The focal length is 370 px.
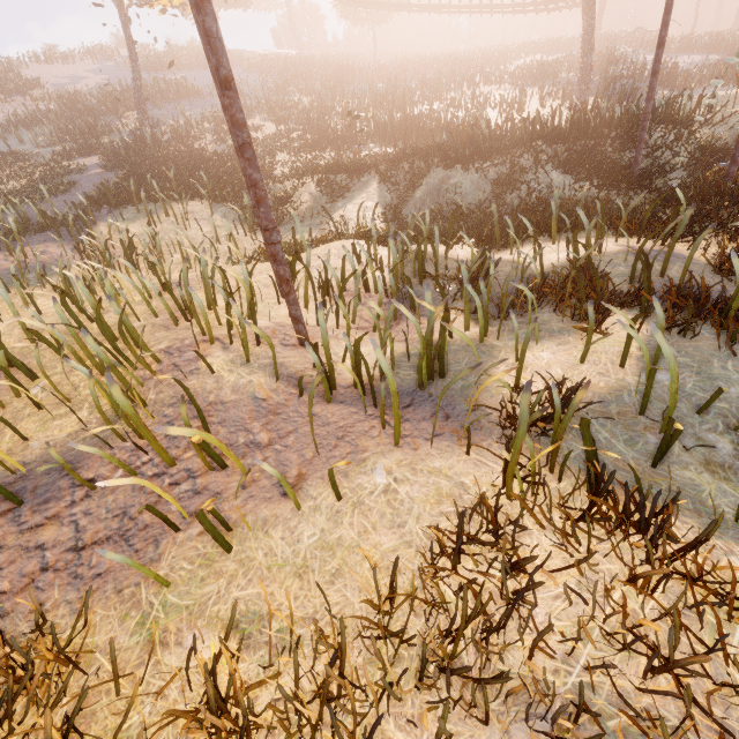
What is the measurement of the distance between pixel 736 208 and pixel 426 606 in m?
9.18

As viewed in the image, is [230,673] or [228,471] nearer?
[230,673]

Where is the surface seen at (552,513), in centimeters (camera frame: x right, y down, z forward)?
(142, 111, 286)

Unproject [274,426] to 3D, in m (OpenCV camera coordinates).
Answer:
(-1.02, 0.61, 3.95)

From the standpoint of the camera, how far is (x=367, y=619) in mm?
2193

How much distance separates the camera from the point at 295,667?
6.51 ft

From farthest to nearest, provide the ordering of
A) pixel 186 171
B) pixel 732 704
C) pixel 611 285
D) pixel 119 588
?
pixel 186 171 → pixel 611 285 → pixel 119 588 → pixel 732 704

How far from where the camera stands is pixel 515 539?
2.67 m

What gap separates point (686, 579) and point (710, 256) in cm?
660

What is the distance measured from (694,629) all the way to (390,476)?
2.10 m

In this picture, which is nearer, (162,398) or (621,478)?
(621,478)

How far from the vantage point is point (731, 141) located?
11.6 m

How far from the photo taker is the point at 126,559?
2.55 metres

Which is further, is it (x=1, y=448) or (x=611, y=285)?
(x=611, y=285)

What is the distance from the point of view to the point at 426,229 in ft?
26.1

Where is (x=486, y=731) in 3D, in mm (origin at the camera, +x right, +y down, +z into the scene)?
(585, 1807, 1845)

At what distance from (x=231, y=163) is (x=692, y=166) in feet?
52.0

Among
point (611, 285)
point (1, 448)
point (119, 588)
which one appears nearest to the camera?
point (119, 588)

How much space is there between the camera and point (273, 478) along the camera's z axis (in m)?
3.46

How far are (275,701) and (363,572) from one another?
0.89 m

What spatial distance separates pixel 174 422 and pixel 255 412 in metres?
0.84

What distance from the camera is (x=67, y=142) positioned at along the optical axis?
862 inches

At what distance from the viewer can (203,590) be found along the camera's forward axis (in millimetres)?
2775
